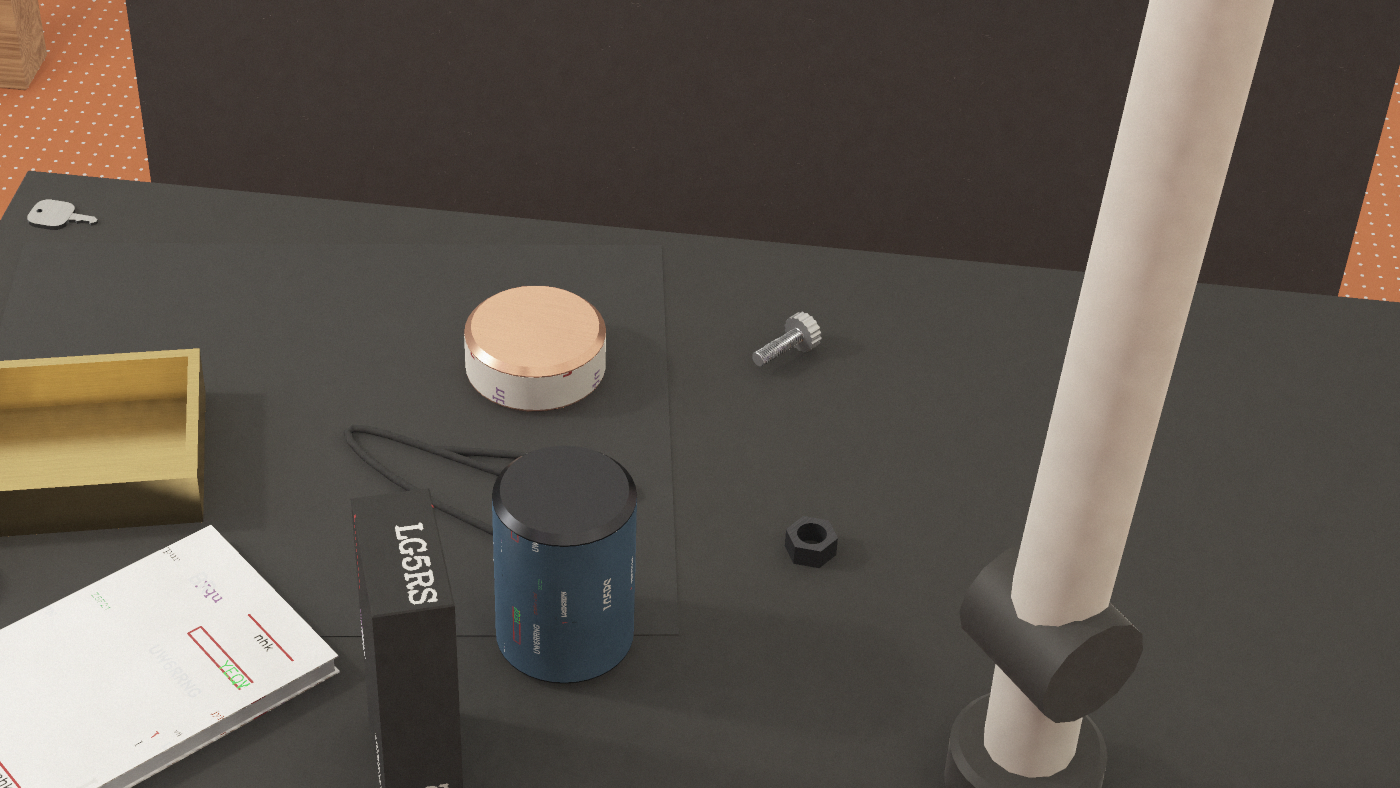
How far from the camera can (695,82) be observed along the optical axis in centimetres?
179.3

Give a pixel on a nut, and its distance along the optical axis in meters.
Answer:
(812, 533), 1.355 meters

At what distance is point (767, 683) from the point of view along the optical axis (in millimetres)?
1275

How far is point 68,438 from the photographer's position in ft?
4.577

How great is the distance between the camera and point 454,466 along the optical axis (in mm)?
1393

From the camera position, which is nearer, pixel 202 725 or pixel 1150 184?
pixel 1150 184

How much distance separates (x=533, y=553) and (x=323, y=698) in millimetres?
148

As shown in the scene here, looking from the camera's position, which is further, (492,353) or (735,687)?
(492,353)

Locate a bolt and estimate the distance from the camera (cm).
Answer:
(794, 336), 147.0 cm

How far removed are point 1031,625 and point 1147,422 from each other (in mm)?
130

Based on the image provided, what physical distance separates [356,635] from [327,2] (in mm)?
656

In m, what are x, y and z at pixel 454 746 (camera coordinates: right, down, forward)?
(-0.118, 0.170, 1.153)

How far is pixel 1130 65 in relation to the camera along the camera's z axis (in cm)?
174.2

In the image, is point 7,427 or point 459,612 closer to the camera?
point 459,612

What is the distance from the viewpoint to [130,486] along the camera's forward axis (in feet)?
4.349

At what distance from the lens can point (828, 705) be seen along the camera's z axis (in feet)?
4.149

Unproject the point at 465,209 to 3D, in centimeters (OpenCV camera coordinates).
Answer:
(-18.6, -14.6, 189.5)

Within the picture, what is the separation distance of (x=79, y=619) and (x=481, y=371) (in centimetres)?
28.3

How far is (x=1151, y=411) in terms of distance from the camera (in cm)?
104.2
